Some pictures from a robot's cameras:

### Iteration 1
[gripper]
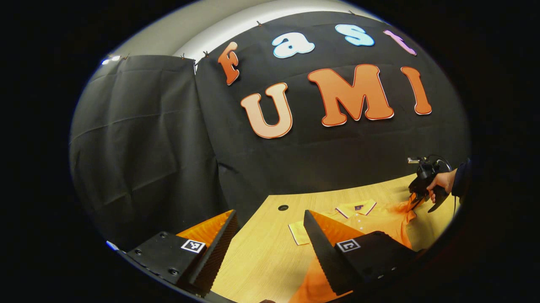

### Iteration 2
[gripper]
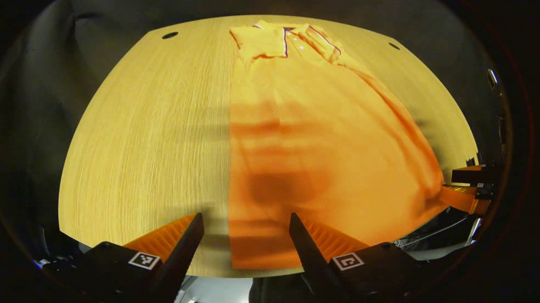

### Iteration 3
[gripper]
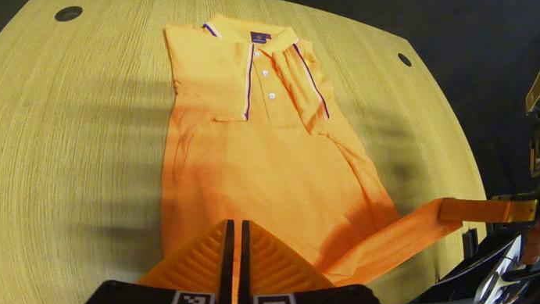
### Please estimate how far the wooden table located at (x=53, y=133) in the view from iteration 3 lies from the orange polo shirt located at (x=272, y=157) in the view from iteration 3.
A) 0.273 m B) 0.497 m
A) 0.273 m

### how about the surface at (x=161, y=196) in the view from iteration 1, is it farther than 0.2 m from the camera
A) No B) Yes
B) Yes

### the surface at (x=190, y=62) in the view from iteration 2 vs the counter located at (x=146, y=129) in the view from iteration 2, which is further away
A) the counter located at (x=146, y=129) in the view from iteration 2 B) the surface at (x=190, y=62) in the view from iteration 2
B) the surface at (x=190, y=62) in the view from iteration 2

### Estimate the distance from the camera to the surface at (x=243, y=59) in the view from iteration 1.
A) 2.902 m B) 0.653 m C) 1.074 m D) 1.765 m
B) 0.653 m

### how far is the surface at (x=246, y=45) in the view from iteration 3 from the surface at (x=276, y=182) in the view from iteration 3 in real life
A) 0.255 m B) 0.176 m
A) 0.255 m

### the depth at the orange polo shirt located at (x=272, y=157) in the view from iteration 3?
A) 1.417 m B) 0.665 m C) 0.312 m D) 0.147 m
C) 0.312 m

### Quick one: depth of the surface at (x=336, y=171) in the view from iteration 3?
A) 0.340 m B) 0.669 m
A) 0.340 m

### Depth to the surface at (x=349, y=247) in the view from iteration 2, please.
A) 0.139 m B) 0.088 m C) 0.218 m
B) 0.088 m

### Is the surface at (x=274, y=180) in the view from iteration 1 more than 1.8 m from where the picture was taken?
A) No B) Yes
A) No

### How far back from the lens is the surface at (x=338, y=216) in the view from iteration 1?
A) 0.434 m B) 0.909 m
A) 0.434 m

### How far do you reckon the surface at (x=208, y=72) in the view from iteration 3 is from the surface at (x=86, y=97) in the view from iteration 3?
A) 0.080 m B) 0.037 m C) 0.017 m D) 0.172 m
D) 0.172 m

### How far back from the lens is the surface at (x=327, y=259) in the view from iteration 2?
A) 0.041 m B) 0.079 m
B) 0.079 m

